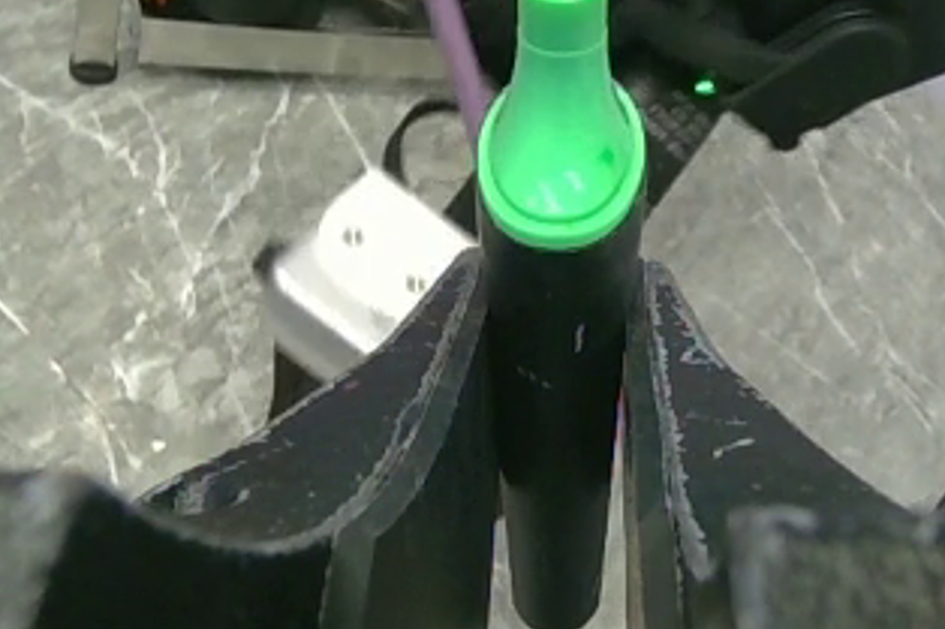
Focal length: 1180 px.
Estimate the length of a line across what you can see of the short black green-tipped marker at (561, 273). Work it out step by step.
True span ≈ 1.6 cm
Edges: (486, 273), (639, 273)
Apparent span = 639 - 486 = 153 px
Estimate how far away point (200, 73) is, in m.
0.63
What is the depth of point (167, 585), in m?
0.04
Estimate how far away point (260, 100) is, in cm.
63.6
